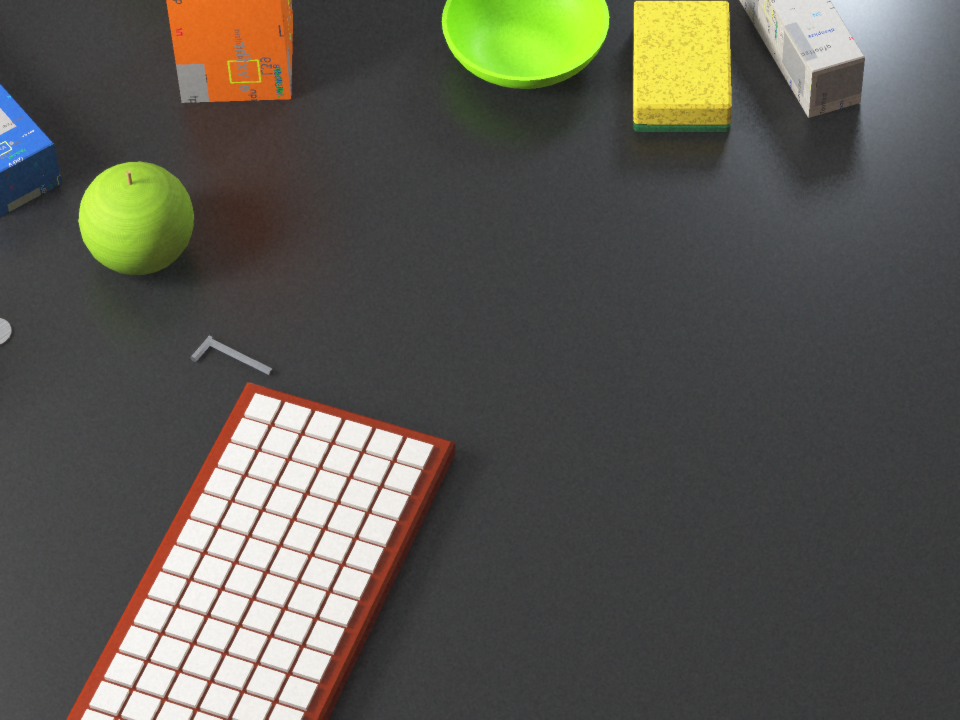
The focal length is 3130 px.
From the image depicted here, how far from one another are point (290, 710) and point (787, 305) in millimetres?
406

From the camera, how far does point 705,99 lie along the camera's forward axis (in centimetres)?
193.7

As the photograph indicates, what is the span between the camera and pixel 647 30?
1975mm

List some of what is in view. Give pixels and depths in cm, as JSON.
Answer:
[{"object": "hex key", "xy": [230, 352], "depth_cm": 185.0}, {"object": "sponge", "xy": [682, 66], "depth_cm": 195.5}]

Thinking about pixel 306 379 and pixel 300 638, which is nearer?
pixel 300 638

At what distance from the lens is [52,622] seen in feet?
5.71

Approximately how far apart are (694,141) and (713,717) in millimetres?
419

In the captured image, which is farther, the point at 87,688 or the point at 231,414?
the point at 231,414

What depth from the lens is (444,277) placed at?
188.7 cm

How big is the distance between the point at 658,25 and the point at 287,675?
52.2 centimetres

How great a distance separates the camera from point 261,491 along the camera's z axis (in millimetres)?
1771

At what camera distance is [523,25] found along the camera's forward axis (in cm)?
201.0

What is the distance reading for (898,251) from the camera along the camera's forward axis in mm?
1889

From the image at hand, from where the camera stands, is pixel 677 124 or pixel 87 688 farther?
pixel 677 124

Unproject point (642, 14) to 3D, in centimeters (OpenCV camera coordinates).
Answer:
(10.3, -21.9, 198.4)

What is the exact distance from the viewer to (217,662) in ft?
5.58

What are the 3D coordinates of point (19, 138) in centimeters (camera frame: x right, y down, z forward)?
(-28.2, -13.6, 191.4)

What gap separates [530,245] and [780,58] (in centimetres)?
21.4
